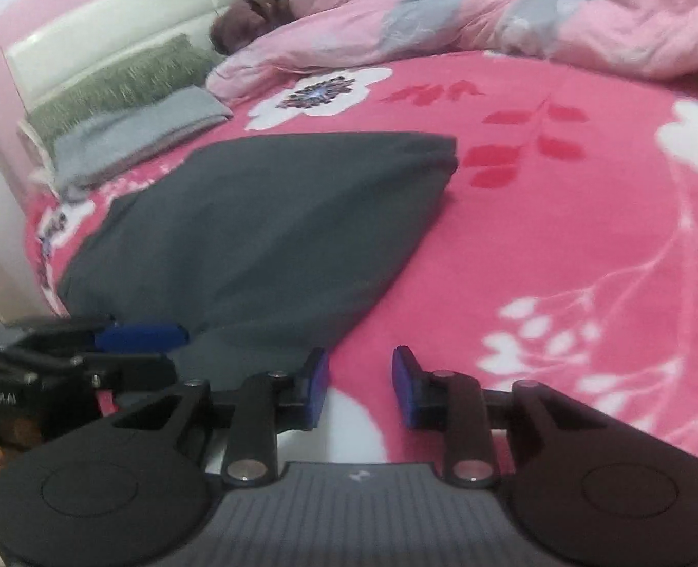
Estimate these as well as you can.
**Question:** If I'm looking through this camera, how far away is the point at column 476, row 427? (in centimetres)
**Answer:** 7.2

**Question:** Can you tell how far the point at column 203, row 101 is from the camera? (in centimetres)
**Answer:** 61.0

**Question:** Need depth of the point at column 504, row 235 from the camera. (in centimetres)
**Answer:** 21.4

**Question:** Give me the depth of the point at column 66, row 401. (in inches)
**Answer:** 5.3

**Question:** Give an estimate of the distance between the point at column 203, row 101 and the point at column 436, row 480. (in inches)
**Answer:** 28.4

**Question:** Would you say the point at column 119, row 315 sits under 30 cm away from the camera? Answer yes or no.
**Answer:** Yes

